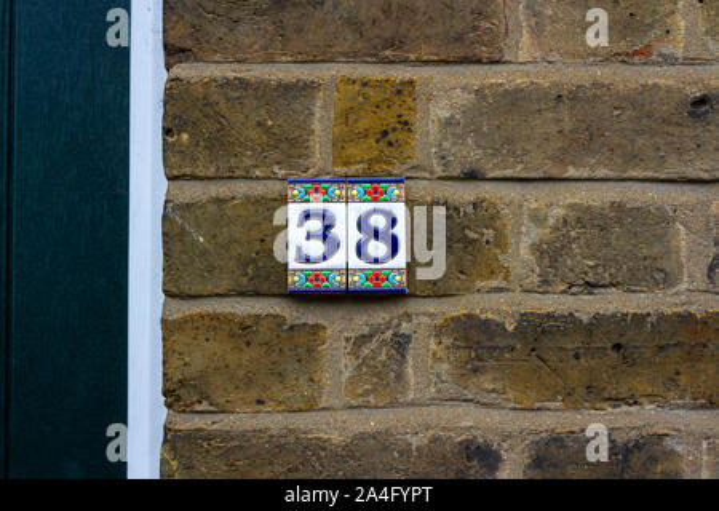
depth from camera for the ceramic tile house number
~51.9 cm.
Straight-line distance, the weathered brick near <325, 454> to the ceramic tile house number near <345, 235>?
~14.2 cm.
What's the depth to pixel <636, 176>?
~53.1 cm.
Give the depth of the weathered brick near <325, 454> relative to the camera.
~52.2 cm.
